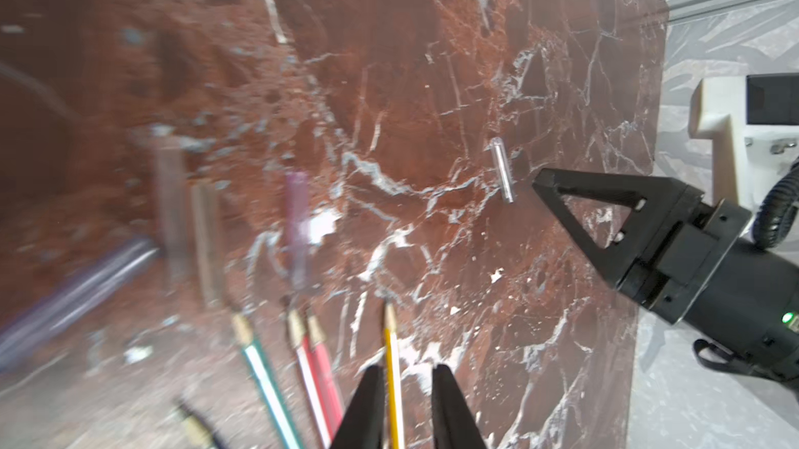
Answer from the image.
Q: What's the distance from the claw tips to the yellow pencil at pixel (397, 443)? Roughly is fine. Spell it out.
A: fourteen centimetres
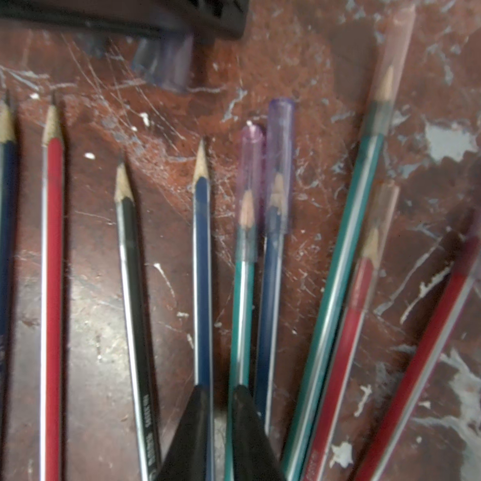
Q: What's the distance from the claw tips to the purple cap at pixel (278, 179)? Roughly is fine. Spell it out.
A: eight centimetres
